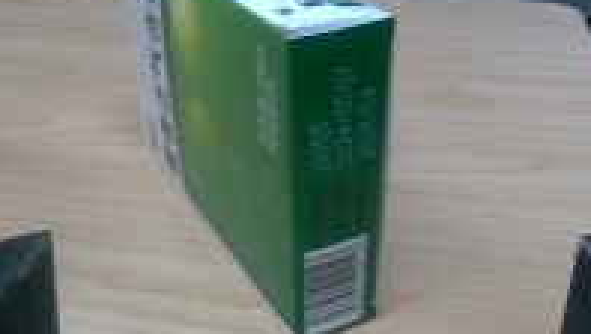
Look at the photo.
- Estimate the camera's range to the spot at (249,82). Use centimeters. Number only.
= 16.0
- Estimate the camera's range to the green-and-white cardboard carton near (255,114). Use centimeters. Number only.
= 16.2
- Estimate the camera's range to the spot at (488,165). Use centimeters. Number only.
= 27.4
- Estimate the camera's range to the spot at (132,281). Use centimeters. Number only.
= 20.4
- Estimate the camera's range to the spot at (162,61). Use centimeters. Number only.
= 22.1
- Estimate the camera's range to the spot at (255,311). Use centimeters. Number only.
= 19.2
